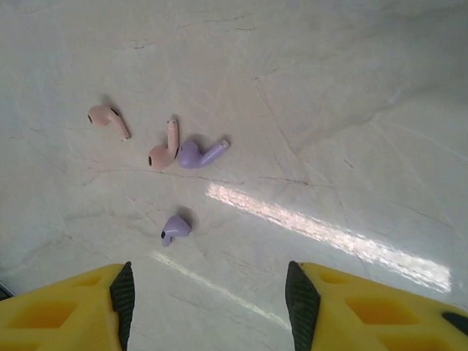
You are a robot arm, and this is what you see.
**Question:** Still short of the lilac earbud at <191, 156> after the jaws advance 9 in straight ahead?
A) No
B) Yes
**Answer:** A

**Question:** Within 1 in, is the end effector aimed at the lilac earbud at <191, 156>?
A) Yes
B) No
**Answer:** A

